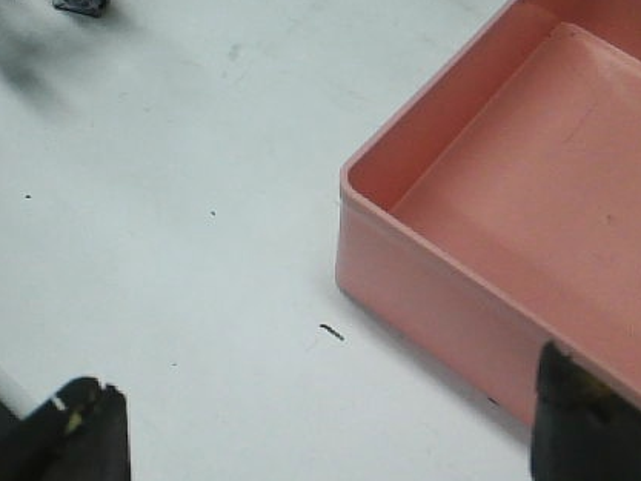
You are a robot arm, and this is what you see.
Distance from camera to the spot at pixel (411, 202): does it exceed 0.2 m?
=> yes
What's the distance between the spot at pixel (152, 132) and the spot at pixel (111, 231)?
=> 0.077 m
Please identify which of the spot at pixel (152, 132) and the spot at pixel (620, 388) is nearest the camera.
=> the spot at pixel (620, 388)
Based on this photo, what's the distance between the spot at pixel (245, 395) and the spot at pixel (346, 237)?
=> 0.100 m
